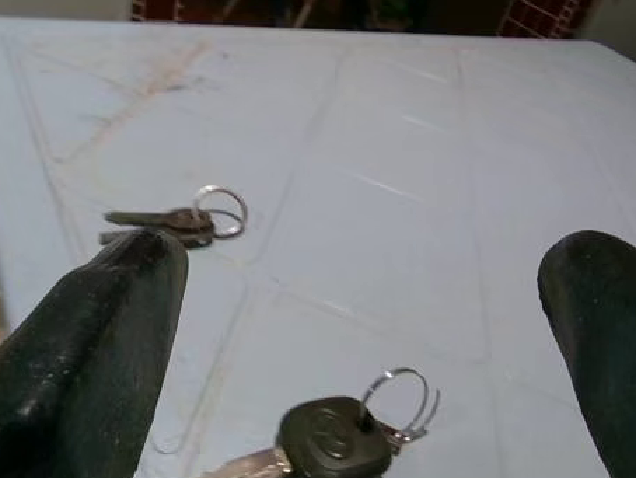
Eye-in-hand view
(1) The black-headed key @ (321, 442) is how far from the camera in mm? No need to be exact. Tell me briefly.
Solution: Estimated at 185 millimetres.
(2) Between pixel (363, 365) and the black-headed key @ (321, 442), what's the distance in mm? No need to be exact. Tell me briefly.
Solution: About 49 millimetres apart.
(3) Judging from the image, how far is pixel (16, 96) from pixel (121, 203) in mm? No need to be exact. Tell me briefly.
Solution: About 117 millimetres apart.
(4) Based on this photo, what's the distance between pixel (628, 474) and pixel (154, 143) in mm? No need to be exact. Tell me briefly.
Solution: It's about 286 millimetres.
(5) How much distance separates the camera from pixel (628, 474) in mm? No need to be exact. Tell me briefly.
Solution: Pixel (628, 474) sits about 78 millimetres away.
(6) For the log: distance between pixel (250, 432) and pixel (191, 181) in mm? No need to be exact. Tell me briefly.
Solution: Looks like 146 millimetres.
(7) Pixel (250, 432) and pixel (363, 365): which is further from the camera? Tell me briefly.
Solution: Probably pixel (363, 365).
